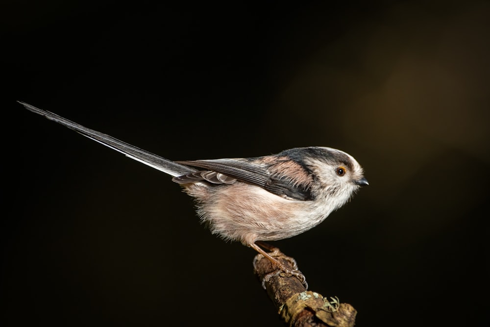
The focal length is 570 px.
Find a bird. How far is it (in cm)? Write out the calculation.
Location: (253, 189)
Edge pixels: (20, 103), (341, 206)
Size in the image = √((341 − 20)² + (206 − 103)²) = 337 px
Physical size ≈ 13.1 cm
Depth = focal length × physical size / size in the image = 570 × 13.1 / 337 = 22.2 cm
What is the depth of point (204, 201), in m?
0.236
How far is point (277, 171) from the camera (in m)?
0.225
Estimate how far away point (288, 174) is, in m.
0.222
